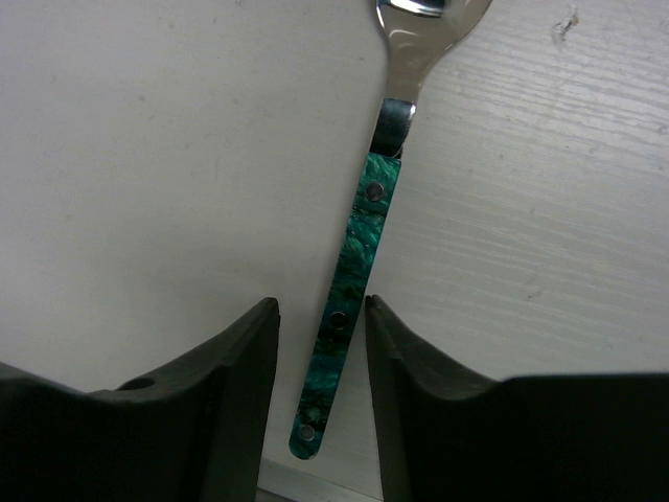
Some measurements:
**Question:** Say how far pixel (214, 295) is from the green handle @ (350, 303). Answer in inches.
**Answer:** 2 in

**Question:** How far off is pixel (214, 295) from whoever took this picture? Answer in inches.
**Answer:** 6 in

**Question:** Tell me the distance between the camera and the green handle @ (350, 303). Answer in inches.
**Answer:** 6 in

